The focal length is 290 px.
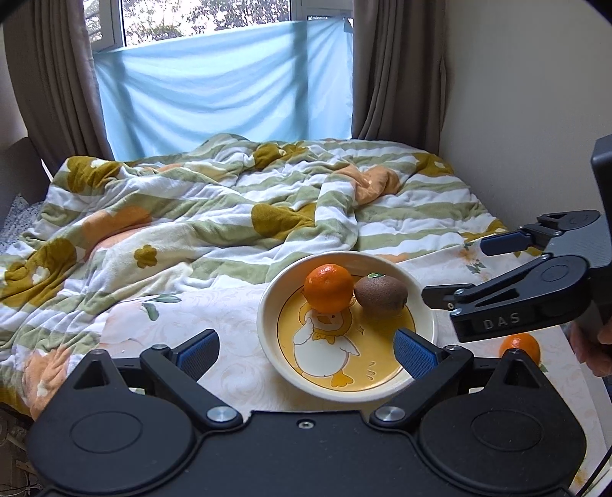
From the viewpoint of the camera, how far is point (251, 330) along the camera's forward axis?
12.60 inches

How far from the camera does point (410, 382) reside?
9.26 inches

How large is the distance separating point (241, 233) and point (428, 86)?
112.2 cm

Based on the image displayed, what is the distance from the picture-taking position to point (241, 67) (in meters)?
1.078

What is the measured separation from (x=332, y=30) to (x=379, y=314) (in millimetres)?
1362

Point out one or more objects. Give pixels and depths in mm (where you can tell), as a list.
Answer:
- rumpled striped flowered blanket (214, 214): 731 mm
- cream bowl (268, 329): 294 mm
- wall (528, 96)
- brown kiwi (381, 295): 302 mm

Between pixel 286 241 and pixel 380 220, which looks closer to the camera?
pixel 286 241

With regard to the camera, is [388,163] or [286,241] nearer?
[286,241]

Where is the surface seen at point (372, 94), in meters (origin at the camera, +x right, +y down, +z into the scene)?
(0.312, -0.813, 1.140)

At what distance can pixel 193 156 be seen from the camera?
3.400ft

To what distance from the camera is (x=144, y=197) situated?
73.1 cm

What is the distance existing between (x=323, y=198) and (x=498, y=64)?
2.803ft

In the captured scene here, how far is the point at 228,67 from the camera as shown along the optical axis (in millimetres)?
1061

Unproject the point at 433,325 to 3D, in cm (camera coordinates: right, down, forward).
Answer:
(13.6, 6.2, 28.0)

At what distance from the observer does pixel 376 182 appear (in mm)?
857

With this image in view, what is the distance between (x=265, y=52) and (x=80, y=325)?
4.286 ft

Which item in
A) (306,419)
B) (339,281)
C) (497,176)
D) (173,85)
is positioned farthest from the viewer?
(173,85)

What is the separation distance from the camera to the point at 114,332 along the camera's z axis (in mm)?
308
